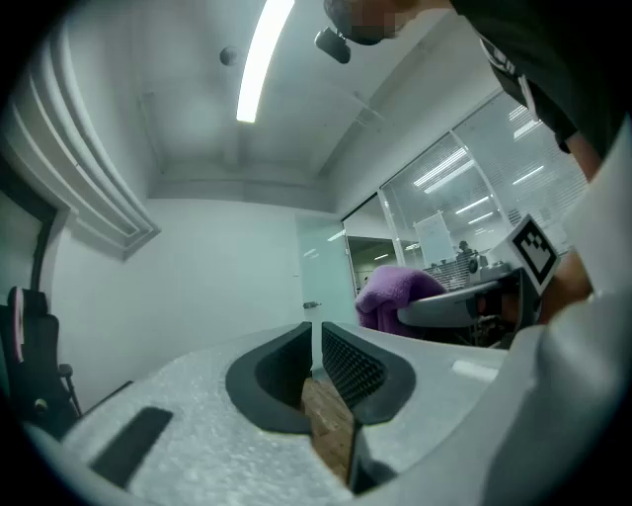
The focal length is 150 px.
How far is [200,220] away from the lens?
169.0 centimetres

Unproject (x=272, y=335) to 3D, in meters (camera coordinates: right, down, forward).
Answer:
(-0.028, 0.054, 0.084)

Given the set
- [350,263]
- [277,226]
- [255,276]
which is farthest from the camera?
[350,263]

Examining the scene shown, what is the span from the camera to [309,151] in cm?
246.3

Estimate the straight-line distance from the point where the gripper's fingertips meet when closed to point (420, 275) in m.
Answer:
0.101

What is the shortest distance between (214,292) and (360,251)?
9.638 ft

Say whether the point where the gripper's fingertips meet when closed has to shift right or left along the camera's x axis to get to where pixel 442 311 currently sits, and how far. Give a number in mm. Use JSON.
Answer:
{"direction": "right", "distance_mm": 107}

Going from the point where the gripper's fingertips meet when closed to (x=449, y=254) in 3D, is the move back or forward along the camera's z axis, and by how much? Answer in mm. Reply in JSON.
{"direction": "forward", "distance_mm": 1176}

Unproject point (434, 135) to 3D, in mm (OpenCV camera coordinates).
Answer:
(1362, -1329, 1222)

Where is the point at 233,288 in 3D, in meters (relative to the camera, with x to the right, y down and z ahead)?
(-1.019, 0.470, 1.657)

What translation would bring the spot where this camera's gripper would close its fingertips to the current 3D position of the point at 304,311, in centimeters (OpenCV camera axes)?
(-17.9, 79.6, 183.6)

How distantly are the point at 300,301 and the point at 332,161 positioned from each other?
2672 mm

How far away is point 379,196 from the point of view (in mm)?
1980

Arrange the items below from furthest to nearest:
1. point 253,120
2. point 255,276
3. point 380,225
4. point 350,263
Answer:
1. point 380,225
2. point 350,263
3. point 255,276
4. point 253,120

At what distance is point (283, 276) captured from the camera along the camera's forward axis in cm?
196.8

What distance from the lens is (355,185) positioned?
237.7 cm

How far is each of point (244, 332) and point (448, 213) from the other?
8.764ft

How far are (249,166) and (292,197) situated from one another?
0.966m

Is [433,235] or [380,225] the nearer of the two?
[433,235]

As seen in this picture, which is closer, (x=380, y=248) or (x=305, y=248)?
(x=305, y=248)

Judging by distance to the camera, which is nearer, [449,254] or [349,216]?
[449,254]

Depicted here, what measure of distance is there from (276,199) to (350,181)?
1.317 metres

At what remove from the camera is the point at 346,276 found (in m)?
2.402

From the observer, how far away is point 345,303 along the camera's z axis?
2.244 meters

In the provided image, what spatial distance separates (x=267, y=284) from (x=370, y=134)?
277.3 centimetres

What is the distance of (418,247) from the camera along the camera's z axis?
157.8 centimetres

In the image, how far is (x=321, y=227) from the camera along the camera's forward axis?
2.456m
